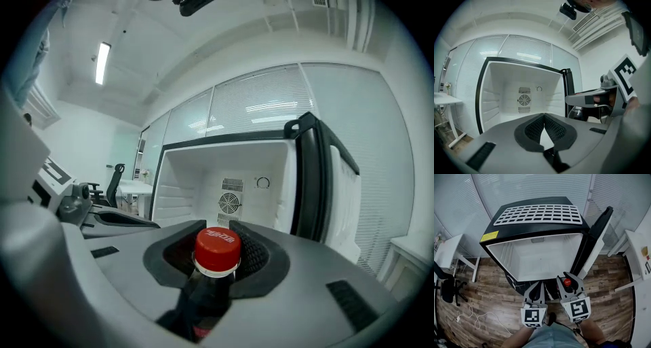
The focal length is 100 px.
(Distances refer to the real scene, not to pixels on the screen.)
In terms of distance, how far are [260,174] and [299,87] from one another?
3.313 feet

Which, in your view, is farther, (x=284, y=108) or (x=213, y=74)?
(x=213, y=74)

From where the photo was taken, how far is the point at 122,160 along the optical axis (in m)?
2.662

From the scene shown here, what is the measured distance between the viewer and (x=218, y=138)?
23.1cm

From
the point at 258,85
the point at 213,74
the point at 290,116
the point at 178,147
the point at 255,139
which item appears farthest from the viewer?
the point at 213,74

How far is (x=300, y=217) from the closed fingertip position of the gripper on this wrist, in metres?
0.124

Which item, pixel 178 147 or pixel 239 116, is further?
pixel 239 116

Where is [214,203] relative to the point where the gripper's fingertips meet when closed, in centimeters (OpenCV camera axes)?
(-0.8, 9.6, 32.4)

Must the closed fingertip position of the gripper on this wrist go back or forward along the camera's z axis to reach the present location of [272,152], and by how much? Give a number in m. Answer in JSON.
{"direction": "forward", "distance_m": 0.096}

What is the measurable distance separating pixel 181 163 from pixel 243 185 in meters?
0.258

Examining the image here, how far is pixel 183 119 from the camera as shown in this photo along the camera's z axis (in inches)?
58.63

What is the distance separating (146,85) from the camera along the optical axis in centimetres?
211.9

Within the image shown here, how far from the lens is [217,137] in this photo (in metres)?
0.235

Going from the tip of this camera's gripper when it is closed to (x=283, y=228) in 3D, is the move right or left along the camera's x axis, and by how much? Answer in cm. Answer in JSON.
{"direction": "right", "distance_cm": 11.9}

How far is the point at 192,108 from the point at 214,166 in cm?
141.0

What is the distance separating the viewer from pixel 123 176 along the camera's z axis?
8.830 ft

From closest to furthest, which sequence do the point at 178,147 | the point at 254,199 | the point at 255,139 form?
the point at 255,139
the point at 178,147
the point at 254,199

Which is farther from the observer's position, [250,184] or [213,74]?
[213,74]

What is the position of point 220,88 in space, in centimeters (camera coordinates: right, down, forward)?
(2.7, -110.6, 117.8)

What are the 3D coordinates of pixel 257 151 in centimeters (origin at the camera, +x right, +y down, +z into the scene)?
(8.6, -4.0, 21.9)

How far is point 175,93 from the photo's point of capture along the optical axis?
1884 mm

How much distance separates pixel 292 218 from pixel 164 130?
222.9cm

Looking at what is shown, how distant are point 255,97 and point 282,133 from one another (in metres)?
1.010

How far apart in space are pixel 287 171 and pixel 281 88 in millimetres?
1075

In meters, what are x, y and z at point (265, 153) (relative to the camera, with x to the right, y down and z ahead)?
(0.106, -0.035, 0.216)

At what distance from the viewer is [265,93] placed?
82.5 centimetres

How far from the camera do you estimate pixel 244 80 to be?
98.1 centimetres
